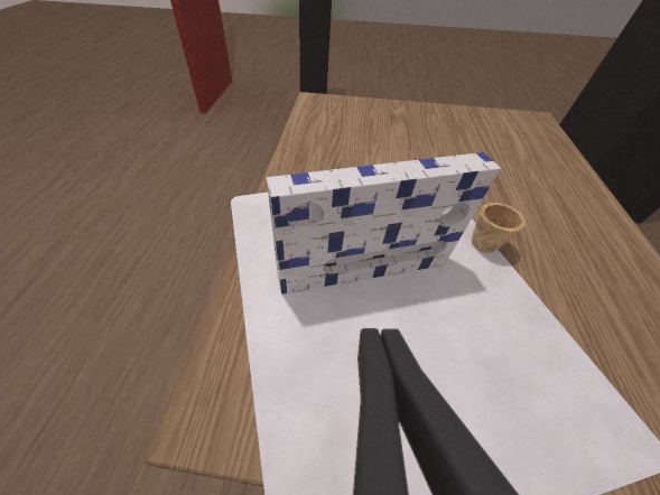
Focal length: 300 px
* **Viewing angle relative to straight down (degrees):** 43 deg
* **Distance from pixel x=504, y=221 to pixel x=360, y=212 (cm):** 22.9cm
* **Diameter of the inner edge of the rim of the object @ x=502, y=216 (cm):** 4.1cm
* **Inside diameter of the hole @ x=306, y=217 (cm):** 3.1cm
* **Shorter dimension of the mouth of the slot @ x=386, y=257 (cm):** 2.7cm
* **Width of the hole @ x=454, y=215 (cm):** 3.1cm
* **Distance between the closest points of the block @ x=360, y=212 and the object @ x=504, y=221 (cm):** 4.4cm
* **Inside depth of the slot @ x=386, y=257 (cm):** 1.1cm
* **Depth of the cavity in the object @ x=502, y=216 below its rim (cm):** 4.6cm
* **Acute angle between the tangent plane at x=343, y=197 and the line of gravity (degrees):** 0 deg
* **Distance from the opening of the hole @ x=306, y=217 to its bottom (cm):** 0.5cm
